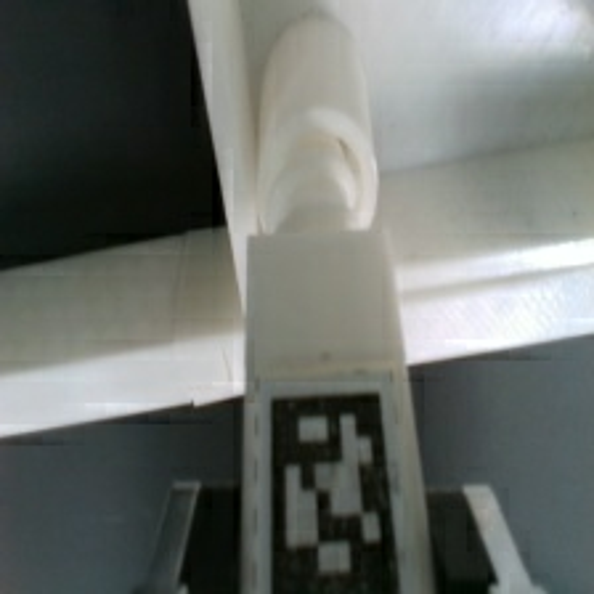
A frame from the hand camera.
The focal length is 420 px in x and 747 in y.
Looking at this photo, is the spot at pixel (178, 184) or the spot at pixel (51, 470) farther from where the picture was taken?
The spot at pixel (51, 470), I'd say.
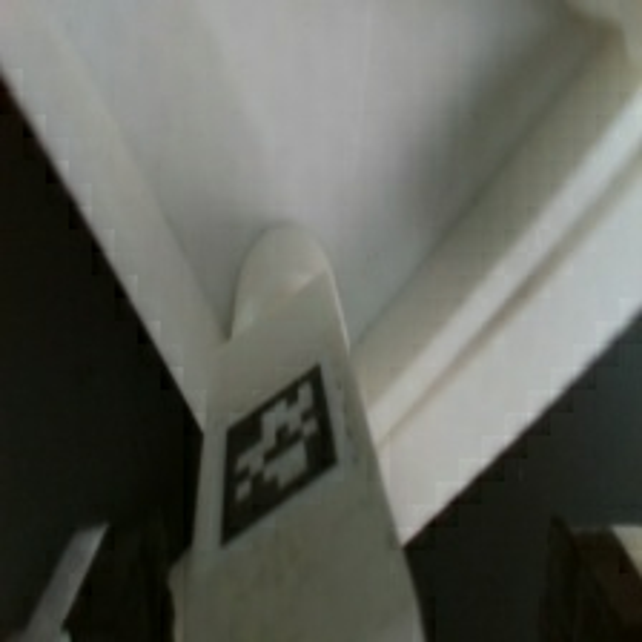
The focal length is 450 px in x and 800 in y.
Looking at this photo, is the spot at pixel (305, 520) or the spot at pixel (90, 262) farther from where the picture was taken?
The spot at pixel (90, 262), I'd say.
